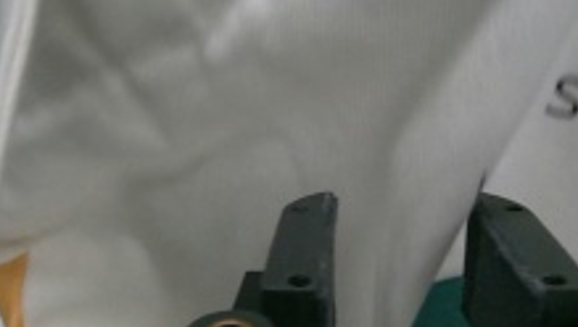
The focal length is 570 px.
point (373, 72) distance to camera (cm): 13.0
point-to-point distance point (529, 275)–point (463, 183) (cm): 4.2
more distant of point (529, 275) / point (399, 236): point (399, 236)
